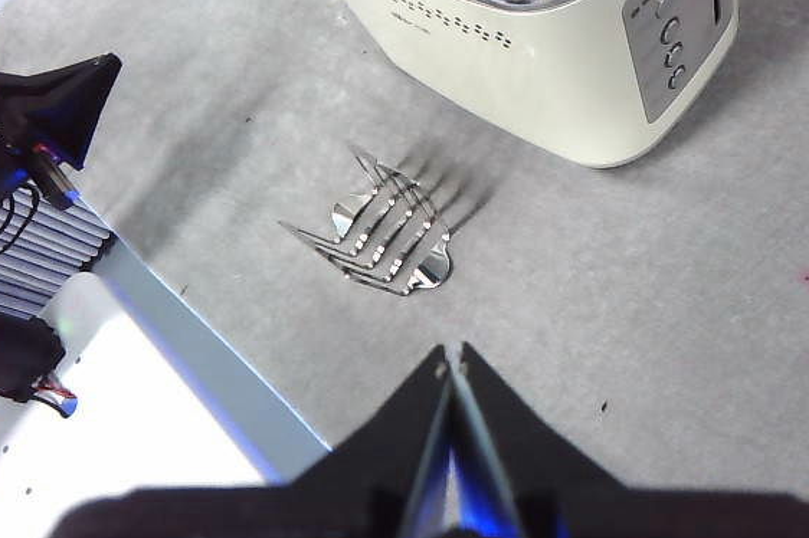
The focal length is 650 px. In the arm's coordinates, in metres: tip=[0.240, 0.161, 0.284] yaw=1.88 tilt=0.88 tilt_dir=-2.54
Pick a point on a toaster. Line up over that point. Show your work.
Toaster: pixel (575, 22)
Spot straight below the gripper: (615, 501)
Gap right in the image ≈ 0.019 m, after correcting for the viewing angle (in raw pixels, the point is left of the landing spot)
Gap up in the image ≈ 0.182 m
Image right, in the arm's axes = (cos(yaw), sin(yaw)) = (cos(1.88), sin(1.88)) = (-0.304, 0.953)
Image up, in the arm's axes = (-sin(yaw), cos(yaw)) = (-0.953, -0.304)
Move = gap right * image right + gap up * image up = 0.019 * (-0.304, 0.953) + 0.182 * (-0.953, -0.304) = (-0.179, -0.037) m
Target = tip + move = (0.240, 0.161) + (-0.179, -0.037) = (0.061, 0.124) m
Length of the move = sqrt((-0.179)^2 + (-0.037)^2) = 0.183 m
Lined up to begin with (within 0.02 m)? 0.183 >= 0.02, so no
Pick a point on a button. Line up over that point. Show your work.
Button: pixel (670, 29)
Spot straight below the gripper: (615, 501)
Gap right in the image ≈ 0.060 m
Gap up in the image ≈ 0.209 m
Image right, in the arm's axes = (cos(yaw), sin(yaw)) = (cos(1.88), sin(1.88)) = (-0.304, 0.953)
Image up, in the arm's axes = (-sin(yaw), cos(yaw)) = (-0.953, -0.304)
Move = gap right * image right + gap up * image up = 0.060 * (-0.304, 0.953) + 0.209 * (-0.953, -0.304) = (-0.217, -0.006) m
Target = tip + move = (0.240, 0.161) + (-0.217, -0.006) = (0.023, 0.155) m
Length of the move = sqrt((-0.217)^2 + (-0.006)^2) = 0.217 m
Lined up to begin with (within 0.02 m)? 0.217 >= 0.02, so no
